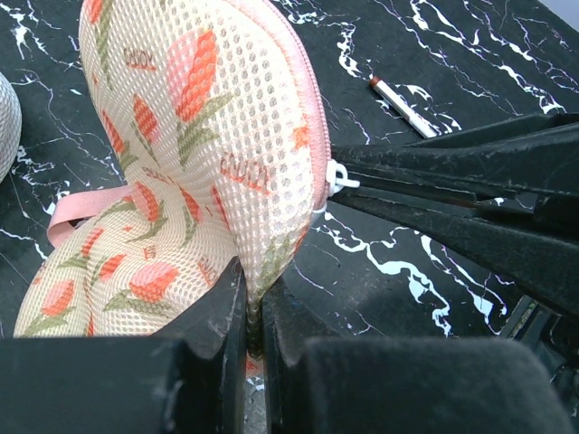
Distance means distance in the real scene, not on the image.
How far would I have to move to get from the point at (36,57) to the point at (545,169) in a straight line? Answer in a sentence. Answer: The real-world distance between the point at (36,57) and the point at (545,169) is approximately 15.4 inches.
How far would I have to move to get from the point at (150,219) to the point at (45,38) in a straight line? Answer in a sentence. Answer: The real-world distance between the point at (150,219) and the point at (45,38) is approximately 10.9 inches.
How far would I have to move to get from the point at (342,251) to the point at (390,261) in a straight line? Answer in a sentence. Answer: The real-world distance between the point at (342,251) and the point at (390,261) is approximately 1.7 inches.
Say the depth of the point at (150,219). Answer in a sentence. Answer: The point at (150,219) lies at roughly 6.8 inches from the camera.
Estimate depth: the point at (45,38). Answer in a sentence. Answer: The camera sees the point at (45,38) at a depth of 13.2 inches.
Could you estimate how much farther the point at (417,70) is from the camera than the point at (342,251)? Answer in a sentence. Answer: The depth gap between the point at (342,251) and the farther point at (417,70) is 2.9 inches.
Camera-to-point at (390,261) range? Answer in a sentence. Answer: The point at (390,261) has a depth from the camera of 13.5 inches.
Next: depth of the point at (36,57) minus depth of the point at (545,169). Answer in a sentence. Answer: Along the optical axis, the point at (36,57) is offset behind the point at (545,169) by 9.5 inches.
